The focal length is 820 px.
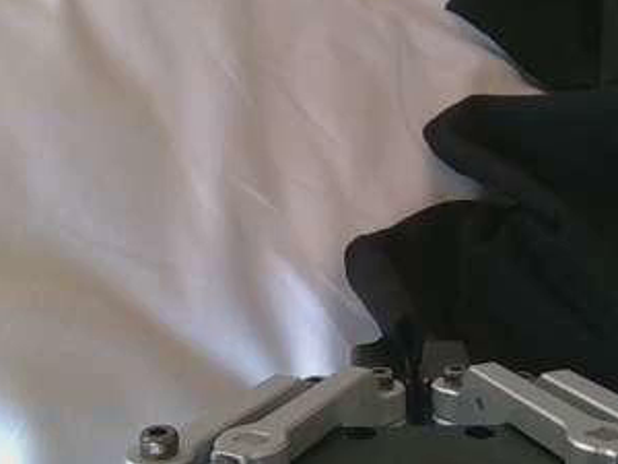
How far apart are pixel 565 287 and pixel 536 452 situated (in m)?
0.119

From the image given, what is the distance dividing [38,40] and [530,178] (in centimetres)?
17.0

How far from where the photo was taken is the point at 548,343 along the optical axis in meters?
0.247

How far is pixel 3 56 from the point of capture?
0.228 m

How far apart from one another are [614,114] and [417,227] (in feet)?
0.345

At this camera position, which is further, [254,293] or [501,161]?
[501,161]

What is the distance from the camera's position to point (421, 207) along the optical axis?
29.2 cm

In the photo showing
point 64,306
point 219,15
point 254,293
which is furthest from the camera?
point 219,15

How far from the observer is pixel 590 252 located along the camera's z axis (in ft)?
0.841

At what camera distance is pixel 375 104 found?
311 millimetres

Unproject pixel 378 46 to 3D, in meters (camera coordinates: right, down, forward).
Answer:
(0.029, -0.077, 0.331)

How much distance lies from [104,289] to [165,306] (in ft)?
0.059

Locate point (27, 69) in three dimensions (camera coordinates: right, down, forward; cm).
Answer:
(-7.8, -4.6, 22.9)

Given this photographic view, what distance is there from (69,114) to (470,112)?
154 millimetres

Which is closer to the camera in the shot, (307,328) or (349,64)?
(307,328)

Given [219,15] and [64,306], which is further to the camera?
[219,15]

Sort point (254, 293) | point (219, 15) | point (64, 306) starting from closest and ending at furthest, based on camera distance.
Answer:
point (64, 306)
point (254, 293)
point (219, 15)

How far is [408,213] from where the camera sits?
28.7 cm

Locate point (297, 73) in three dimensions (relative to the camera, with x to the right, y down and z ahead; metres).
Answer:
(-0.004, -0.058, 0.294)

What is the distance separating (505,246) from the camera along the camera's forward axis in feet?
0.864

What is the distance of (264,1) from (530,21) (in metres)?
0.159

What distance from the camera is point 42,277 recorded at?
7.73 inches

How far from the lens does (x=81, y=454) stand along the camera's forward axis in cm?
17.8
